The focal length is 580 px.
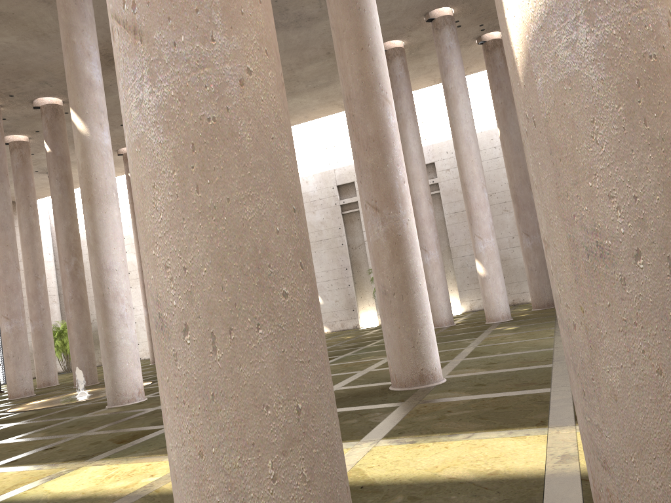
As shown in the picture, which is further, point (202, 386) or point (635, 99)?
point (635, 99)

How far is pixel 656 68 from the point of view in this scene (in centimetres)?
260

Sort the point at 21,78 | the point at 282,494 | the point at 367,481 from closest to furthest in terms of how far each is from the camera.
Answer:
the point at 282,494, the point at 367,481, the point at 21,78

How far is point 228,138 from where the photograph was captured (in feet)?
8.14

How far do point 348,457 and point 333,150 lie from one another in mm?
25480

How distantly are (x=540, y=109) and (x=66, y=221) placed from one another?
2093 centimetres

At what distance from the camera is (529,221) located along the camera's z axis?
70.0ft

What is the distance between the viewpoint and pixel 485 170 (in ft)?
89.0

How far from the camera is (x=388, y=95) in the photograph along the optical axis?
9154 millimetres

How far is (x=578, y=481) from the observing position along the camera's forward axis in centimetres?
390

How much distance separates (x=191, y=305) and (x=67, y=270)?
20.3 meters

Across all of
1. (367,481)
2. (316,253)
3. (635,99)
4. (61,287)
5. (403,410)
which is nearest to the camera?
(635,99)

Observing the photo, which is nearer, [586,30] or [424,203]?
[586,30]

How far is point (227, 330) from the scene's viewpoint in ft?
7.82

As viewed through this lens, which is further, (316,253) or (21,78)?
(316,253)

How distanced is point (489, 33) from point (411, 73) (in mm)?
3725

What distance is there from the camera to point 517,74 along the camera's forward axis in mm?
2956

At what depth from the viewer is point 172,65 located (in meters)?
2.49

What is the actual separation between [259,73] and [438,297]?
60.4ft

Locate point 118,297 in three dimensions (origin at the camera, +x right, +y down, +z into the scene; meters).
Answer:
(-4.83, 1.01, 12.92)

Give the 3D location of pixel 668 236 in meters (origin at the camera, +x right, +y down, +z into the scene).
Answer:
(1.45, -0.07, 2.52)

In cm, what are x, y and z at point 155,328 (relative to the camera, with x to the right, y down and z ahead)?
(-79, 34, 255)

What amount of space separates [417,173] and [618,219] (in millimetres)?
18513
